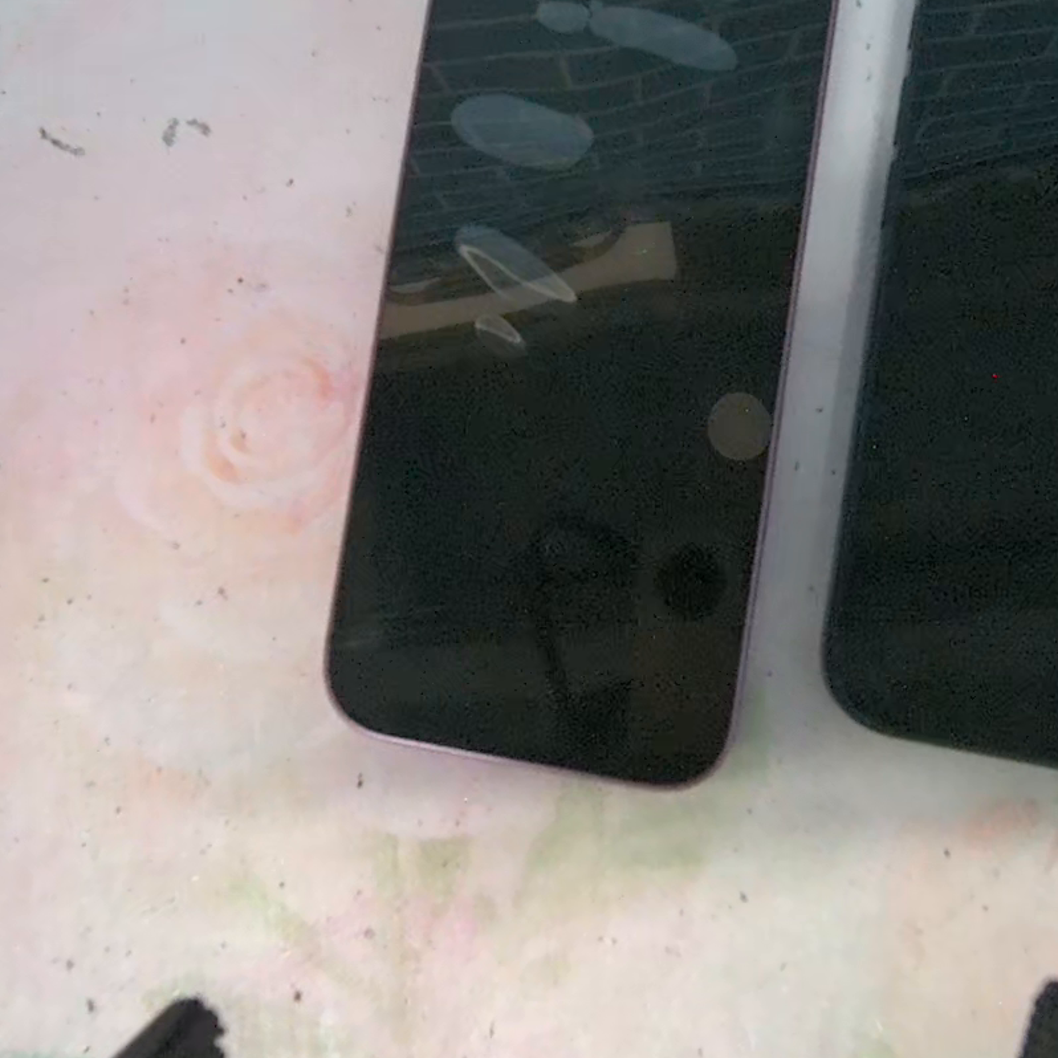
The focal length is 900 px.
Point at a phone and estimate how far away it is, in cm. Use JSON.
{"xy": [584, 314], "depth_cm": 15.3}
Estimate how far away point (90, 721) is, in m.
0.163
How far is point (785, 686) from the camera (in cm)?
15.5
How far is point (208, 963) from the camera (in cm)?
15.8
